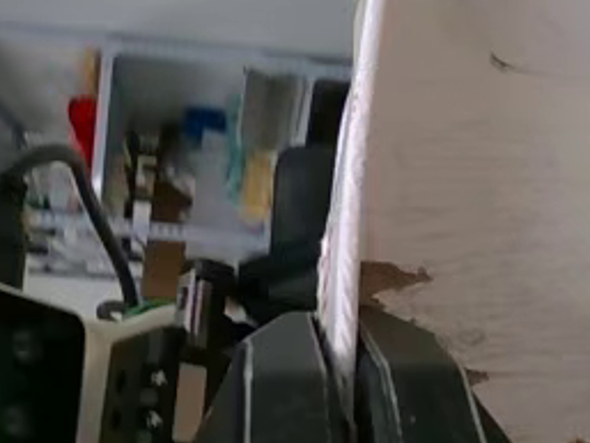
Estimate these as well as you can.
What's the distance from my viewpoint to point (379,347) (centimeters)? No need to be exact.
About 8 cm

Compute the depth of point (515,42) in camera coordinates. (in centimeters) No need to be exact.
About 15 cm

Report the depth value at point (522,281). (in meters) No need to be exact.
About 0.13 m

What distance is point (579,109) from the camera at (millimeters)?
About 149 mm

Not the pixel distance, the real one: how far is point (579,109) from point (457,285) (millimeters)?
About 39 mm

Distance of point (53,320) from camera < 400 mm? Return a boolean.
True

